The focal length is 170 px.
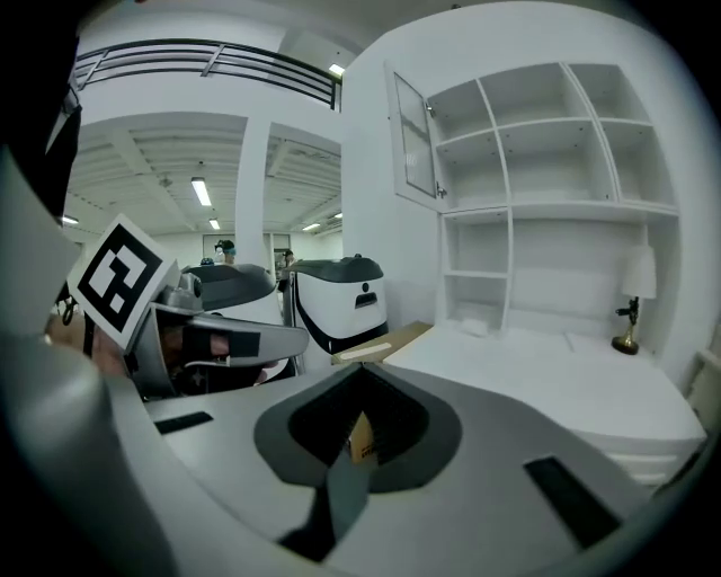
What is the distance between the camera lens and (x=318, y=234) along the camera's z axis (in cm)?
437.0

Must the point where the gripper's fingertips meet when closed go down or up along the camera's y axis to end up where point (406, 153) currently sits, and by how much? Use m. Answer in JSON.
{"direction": "up", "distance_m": 0.496}

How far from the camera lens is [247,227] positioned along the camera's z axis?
1188 mm

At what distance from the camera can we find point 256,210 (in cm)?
121.2

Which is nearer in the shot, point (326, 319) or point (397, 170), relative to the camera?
point (397, 170)

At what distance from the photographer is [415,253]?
108.4cm

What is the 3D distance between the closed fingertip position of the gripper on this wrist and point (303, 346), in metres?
0.065

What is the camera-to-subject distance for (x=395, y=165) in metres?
0.462

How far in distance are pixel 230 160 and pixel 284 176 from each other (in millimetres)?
991

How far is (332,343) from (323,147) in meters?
2.098

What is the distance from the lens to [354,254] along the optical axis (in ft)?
5.293

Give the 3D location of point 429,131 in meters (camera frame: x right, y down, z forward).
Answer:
(0.312, -0.693, 0.589)

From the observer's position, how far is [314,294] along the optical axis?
2.847 ft

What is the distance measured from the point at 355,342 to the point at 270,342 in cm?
84.2

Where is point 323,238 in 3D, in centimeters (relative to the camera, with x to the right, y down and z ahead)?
(-99.7, -120.5, 439.9)

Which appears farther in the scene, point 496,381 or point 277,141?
point 277,141

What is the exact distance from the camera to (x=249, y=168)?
1.108 m

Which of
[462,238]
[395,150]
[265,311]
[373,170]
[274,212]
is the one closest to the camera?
[395,150]

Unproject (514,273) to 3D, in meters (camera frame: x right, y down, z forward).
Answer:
(0.739, -0.049, 0.658)

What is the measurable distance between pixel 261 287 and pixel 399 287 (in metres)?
0.920

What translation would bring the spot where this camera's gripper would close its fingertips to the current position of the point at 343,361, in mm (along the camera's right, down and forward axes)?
(-65, 254, 528)

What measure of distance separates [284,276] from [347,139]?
1.614m

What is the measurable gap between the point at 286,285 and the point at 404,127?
3.352ft

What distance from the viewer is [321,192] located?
3.525 metres

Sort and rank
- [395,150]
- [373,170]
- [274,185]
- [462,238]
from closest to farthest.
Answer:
[395,150]
[462,238]
[373,170]
[274,185]

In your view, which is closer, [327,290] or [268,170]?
[327,290]

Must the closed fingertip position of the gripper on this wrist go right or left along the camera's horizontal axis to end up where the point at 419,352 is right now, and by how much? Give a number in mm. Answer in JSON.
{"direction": "right", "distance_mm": 208}
